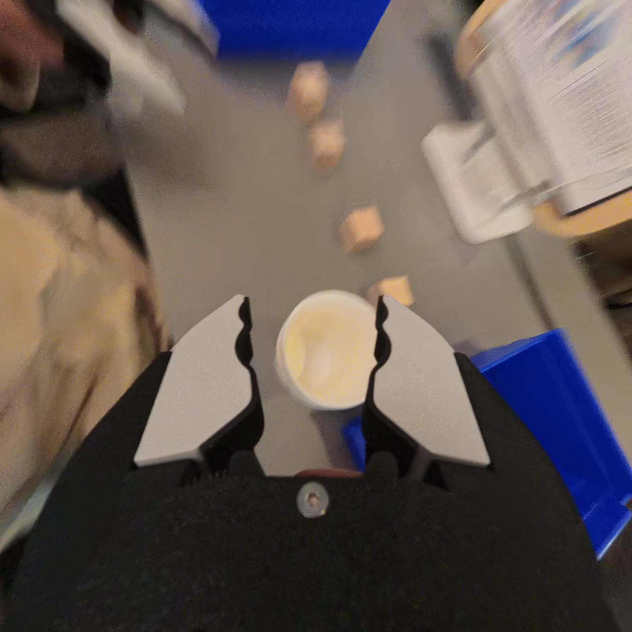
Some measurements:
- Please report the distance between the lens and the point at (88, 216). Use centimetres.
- around 36.9 centimetres
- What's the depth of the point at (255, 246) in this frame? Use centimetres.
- around 34.7 centimetres
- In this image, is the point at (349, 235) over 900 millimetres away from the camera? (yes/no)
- no
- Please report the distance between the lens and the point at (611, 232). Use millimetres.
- around 1116 millimetres
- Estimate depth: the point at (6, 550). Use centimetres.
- around 25.0 centimetres
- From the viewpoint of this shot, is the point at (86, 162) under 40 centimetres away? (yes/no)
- no
